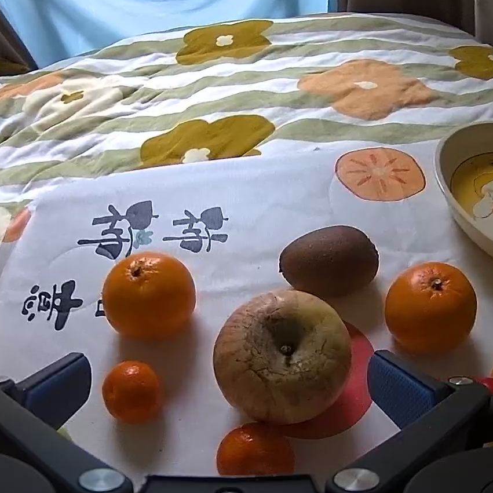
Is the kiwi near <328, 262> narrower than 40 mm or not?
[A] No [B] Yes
A
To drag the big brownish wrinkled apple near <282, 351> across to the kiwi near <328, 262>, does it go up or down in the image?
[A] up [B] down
A
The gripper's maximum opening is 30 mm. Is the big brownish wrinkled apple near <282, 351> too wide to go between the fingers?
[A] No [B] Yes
B
